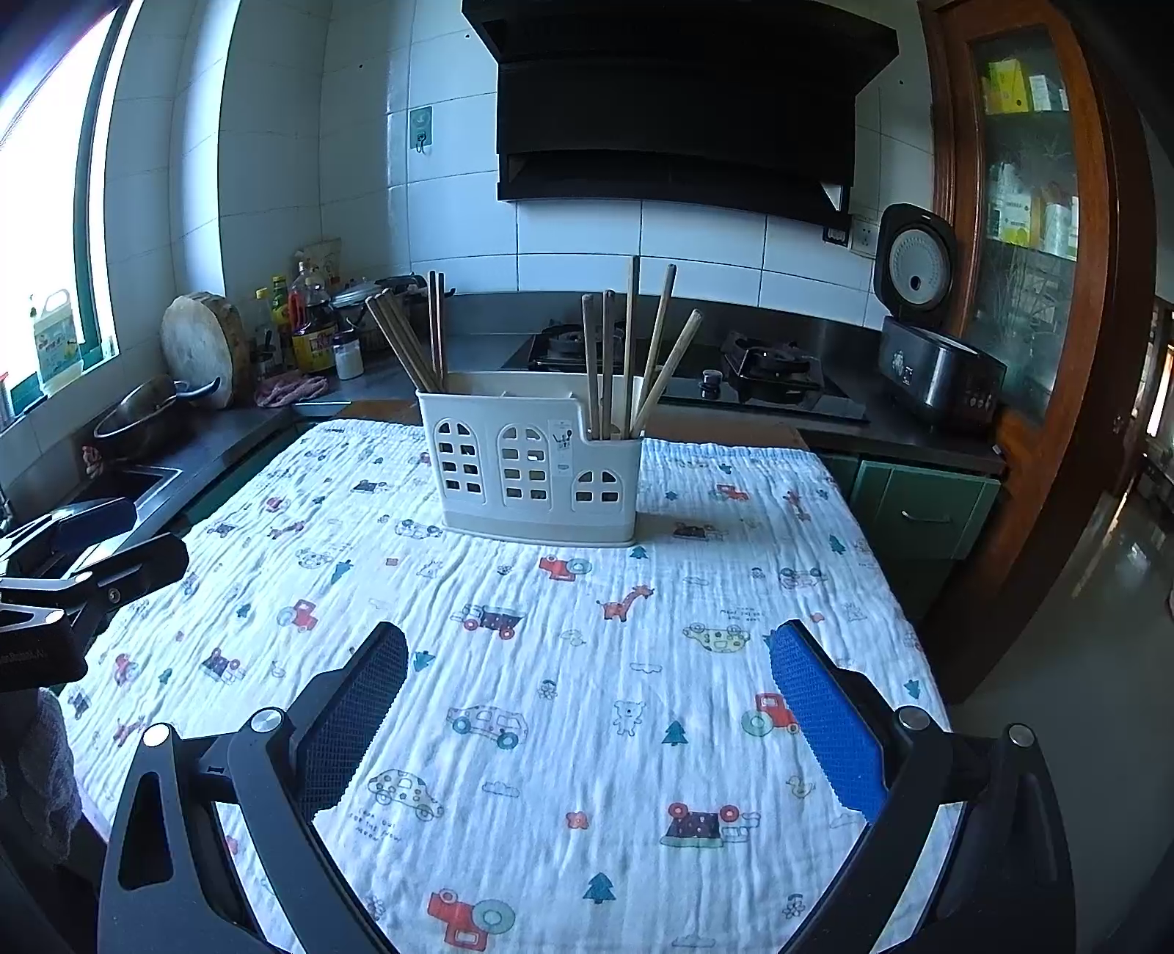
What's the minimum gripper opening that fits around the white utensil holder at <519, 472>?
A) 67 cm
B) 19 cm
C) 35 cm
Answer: B
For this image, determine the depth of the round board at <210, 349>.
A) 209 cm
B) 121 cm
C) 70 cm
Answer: C
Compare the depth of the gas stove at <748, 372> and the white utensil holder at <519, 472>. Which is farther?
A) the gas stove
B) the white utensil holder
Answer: A
